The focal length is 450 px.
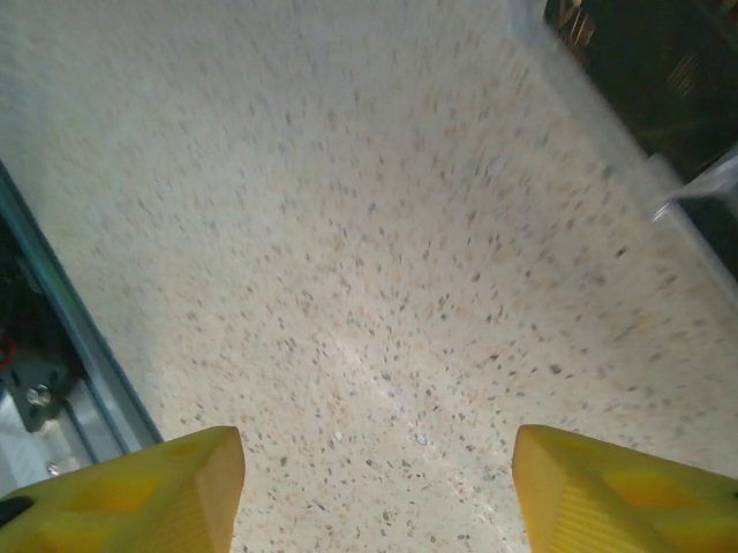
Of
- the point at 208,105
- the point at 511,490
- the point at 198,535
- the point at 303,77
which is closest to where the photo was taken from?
the point at 198,535

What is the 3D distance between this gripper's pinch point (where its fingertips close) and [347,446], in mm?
122

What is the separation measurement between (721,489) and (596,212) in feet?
0.394

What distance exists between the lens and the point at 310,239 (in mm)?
225

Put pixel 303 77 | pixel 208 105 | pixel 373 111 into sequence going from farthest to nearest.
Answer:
pixel 208 105
pixel 303 77
pixel 373 111

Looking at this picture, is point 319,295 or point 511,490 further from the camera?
point 319,295

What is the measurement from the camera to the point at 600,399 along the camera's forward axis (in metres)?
0.160

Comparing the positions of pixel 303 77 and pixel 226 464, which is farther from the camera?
pixel 303 77

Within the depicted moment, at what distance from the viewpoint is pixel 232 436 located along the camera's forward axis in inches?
3.46

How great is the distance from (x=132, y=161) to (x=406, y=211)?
0.206 m

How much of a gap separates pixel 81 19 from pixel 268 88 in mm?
212

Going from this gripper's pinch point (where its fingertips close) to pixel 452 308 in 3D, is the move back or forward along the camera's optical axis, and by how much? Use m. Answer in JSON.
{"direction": "forward", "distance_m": 0.095}

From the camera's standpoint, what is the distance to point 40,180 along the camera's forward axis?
35.3 cm

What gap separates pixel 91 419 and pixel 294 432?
0.559 ft

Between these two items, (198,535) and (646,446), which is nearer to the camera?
(198,535)

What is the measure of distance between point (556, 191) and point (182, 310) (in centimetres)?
21.1

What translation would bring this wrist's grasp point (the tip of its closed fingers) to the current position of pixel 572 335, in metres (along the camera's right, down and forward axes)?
(0.073, -0.014, 0.073)

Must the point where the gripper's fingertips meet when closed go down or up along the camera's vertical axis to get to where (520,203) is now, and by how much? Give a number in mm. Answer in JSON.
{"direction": "up", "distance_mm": 65}

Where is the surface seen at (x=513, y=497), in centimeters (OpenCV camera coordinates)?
(5.5, 8.3, 17.2)

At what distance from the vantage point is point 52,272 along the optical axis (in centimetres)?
33.5

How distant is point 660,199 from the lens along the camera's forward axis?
15.6 centimetres

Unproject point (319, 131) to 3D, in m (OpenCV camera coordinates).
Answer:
(-0.025, -0.075, 0.227)

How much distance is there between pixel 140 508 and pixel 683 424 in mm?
162

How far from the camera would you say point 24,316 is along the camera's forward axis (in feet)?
1.086

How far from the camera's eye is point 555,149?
173 millimetres

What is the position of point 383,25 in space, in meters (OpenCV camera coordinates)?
(0.006, -0.122, 0.214)

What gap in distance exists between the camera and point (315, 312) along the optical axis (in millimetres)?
221
